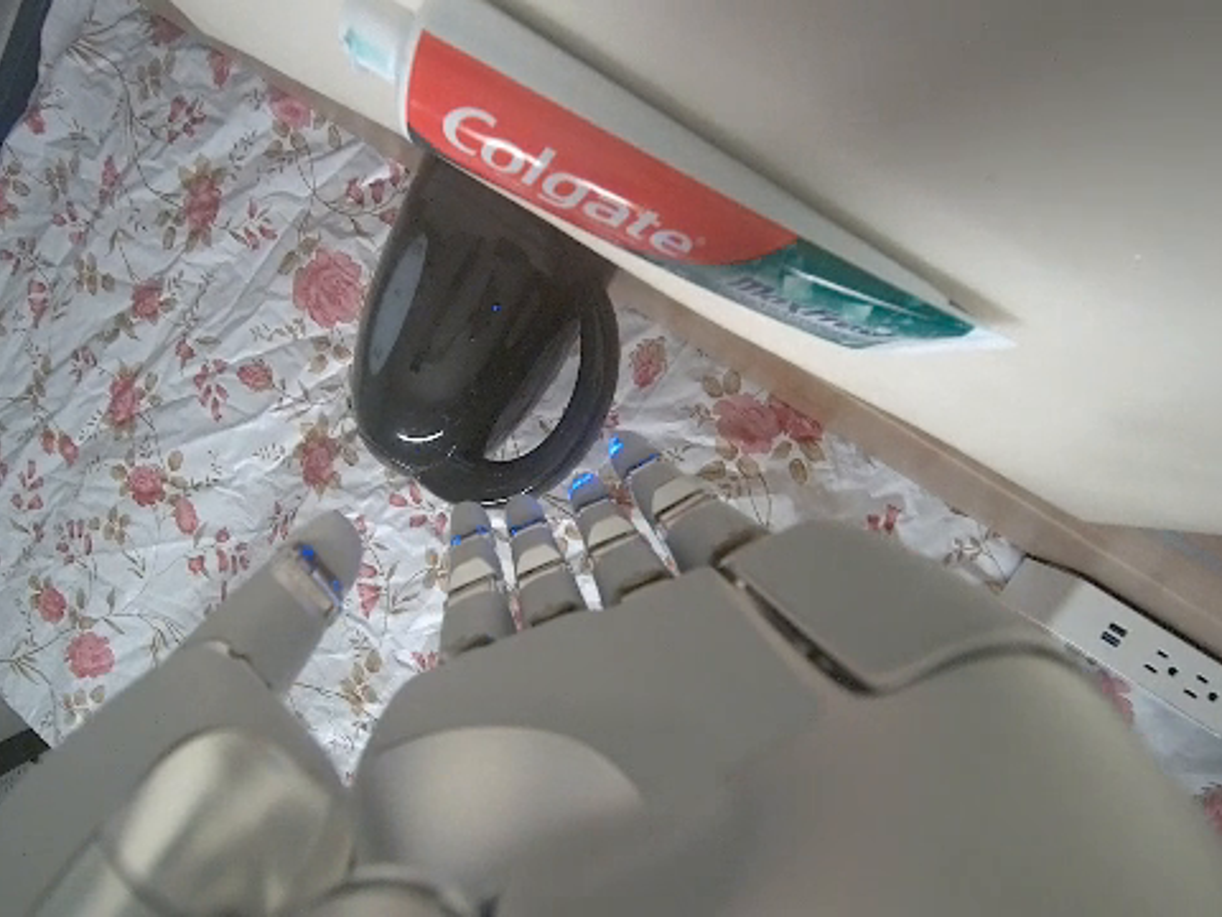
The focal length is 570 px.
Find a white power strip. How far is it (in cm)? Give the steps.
Location: (1126, 648)
Opposite edges: (1115, 675), (1149, 618)
Size in pixels = √((1149 − 1115)² + (675 − 618)²) = 66 px
Real size ≈ 5.0 cm
Depth = focal length × real size ÷ size in pixels = 570 × 5.0 ÷ 66 = 43.2 cm
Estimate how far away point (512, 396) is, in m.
0.42
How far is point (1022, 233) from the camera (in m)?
0.11
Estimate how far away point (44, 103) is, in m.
0.74
